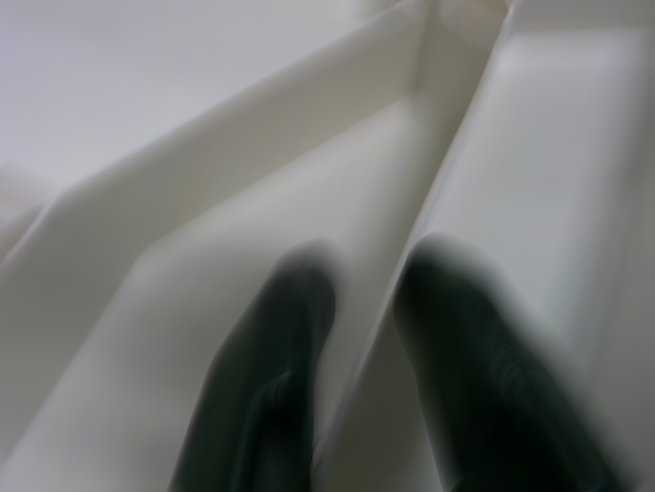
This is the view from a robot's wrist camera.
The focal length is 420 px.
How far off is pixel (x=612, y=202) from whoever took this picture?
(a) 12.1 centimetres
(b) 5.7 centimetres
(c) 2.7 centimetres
a
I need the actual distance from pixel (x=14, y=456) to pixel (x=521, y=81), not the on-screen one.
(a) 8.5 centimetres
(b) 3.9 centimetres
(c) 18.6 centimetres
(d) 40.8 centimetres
c
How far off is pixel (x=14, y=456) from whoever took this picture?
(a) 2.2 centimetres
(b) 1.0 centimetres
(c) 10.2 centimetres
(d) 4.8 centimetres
c
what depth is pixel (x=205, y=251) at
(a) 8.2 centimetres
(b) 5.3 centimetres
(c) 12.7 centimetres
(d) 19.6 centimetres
c
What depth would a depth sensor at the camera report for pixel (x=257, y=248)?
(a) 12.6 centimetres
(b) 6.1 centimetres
a
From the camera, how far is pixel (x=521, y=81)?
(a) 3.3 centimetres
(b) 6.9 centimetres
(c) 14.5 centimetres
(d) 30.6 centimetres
c
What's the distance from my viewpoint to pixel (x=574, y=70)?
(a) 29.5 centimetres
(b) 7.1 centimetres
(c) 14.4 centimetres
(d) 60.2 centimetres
c
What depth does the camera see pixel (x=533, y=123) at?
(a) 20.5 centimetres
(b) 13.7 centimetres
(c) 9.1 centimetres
b
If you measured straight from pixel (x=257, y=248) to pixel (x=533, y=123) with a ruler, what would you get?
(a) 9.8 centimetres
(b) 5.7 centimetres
a
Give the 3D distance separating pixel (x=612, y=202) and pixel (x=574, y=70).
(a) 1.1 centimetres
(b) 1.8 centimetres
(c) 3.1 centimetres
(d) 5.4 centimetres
d
